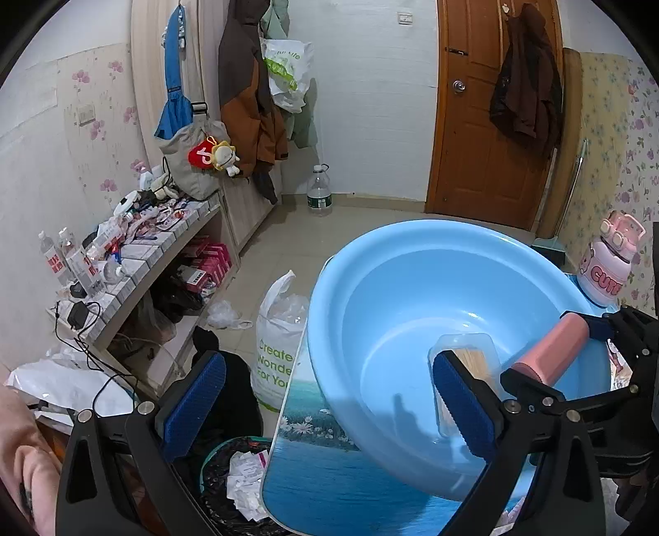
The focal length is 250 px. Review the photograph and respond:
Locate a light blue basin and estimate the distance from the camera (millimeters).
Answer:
(396, 285), 248 millimeters

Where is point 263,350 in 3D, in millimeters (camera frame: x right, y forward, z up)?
(-177, 643, -220)

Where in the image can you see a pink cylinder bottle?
(565,334)

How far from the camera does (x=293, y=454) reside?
161 millimetres

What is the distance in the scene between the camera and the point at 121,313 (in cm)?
52.4

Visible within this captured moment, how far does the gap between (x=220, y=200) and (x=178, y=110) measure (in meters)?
0.442

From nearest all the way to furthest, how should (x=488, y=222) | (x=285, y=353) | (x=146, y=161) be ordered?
1. (x=285, y=353)
2. (x=146, y=161)
3. (x=488, y=222)

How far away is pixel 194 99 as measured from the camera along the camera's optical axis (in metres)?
0.689

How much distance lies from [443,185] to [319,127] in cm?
87.3

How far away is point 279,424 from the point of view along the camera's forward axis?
18.3 centimetres

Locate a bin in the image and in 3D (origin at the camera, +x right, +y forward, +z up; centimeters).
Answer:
(231,475), at (-22.1, 39.4, -45.9)

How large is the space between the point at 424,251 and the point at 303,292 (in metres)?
0.891

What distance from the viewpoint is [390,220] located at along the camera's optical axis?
1568mm

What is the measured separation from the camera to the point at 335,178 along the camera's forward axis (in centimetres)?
162.9

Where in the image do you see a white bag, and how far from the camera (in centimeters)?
(276,355), 62.7 centimeters

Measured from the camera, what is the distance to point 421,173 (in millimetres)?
1494

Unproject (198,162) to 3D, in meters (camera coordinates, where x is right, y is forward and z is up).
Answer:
(-0.464, 0.764, 0.381)

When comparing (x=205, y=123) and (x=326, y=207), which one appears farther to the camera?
(x=326, y=207)

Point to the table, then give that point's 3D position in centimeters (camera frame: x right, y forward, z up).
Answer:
(330, 475), at (0.1, 14.7, -15.8)

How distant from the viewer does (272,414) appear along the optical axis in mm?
678

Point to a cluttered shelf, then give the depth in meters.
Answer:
(144, 256), 0.629 meters

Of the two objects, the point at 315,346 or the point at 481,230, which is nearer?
the point at 315,346

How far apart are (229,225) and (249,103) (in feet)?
1.823
